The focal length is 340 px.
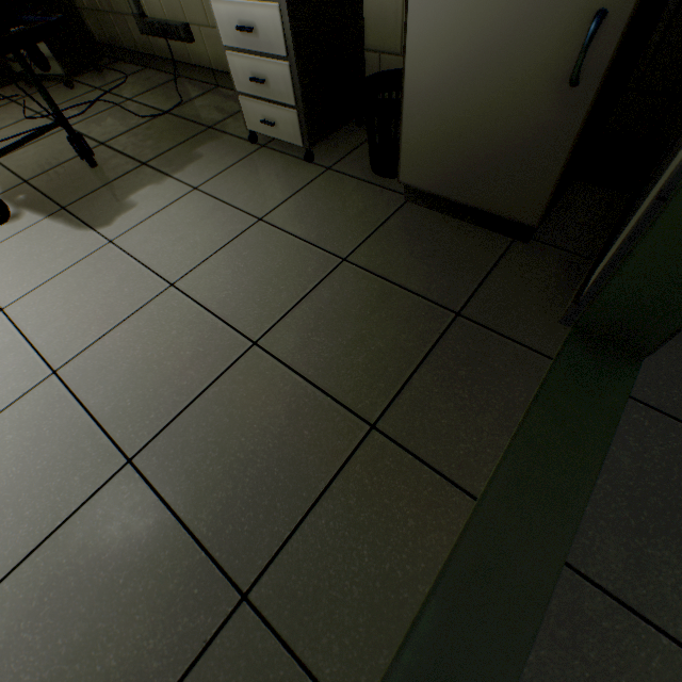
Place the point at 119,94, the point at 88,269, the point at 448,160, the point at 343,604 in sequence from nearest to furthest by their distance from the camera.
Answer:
1. the point at 343,604
2. the point at 448,160
3. the point at 88,269
4. the point at 119,94

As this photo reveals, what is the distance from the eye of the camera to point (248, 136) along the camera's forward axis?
198 centimetres

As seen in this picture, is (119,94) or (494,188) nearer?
(494,188)

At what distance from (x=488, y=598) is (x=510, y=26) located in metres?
1.39

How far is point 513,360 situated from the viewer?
1055 mm

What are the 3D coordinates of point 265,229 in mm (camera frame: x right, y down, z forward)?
(-340, -504, 1542)

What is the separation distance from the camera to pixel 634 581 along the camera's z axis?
730 mm

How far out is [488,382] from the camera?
3.35ft

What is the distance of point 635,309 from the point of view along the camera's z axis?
90 centimetres

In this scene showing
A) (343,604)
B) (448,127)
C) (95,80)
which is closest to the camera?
(343,604)

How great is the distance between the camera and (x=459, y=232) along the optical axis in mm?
1412

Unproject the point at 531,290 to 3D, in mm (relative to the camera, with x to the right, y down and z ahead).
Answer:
(673, -179, 1206)

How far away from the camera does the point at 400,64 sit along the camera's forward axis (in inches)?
66.6

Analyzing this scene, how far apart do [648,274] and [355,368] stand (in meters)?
0.79

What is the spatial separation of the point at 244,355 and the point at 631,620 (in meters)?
1.15

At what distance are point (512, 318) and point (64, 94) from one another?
385 centimetres

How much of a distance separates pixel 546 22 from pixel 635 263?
0.64m

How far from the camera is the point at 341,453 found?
37.0 inches

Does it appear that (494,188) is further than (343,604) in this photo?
Yes

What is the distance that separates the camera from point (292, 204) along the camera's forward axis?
5.37 feet

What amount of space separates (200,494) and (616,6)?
1.54m

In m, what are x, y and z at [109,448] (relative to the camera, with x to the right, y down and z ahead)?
(-0.69, 0.32, 1.01)

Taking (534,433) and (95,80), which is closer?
(534,433)
